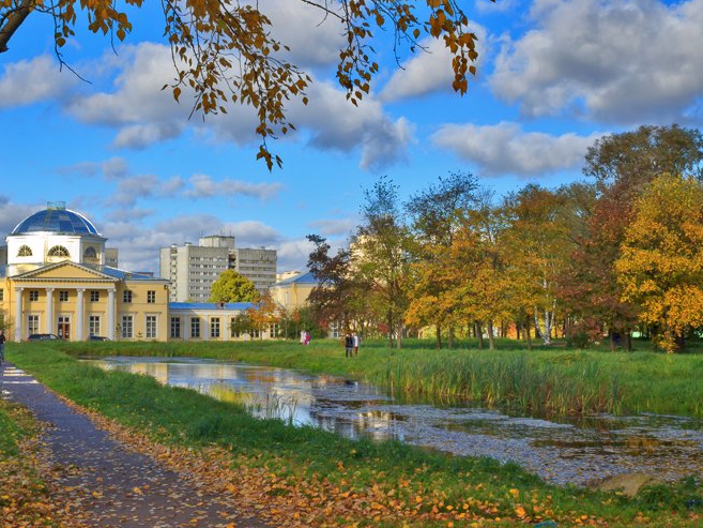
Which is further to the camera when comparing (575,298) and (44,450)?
(575,298)

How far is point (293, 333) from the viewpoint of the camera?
250 feet

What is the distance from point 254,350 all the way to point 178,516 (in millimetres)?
46317

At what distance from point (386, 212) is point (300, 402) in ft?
71.3

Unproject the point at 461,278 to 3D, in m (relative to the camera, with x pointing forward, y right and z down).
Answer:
(41.80, 4.97, 0.66)

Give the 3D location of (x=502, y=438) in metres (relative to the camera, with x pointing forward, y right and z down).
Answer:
(17.11, 2.75, 3.24)

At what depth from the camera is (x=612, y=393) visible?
23.0m

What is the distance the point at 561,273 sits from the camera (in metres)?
38.7

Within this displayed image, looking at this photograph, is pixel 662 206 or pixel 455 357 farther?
pixel 662 206

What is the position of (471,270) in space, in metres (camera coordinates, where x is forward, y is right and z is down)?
(42.23, 5.47, 0.27)

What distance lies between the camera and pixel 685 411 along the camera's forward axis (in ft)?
72.5

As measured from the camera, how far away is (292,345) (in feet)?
190

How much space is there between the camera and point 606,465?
46.8 feet

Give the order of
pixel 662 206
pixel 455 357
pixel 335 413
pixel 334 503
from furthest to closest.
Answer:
pixel 662 206 > pixel 455 357 > pixel 335 413 > pixel 334 503

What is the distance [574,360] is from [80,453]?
19188 mm

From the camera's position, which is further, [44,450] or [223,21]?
[44,450]

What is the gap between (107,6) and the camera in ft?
16.9

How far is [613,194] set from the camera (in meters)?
42.3

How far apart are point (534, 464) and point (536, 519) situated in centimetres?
543

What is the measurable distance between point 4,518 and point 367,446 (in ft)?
20.6

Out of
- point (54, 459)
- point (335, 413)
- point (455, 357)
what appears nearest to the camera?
point (54, 459)

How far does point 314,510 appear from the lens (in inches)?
357

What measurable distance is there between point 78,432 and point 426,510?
8.59 meters
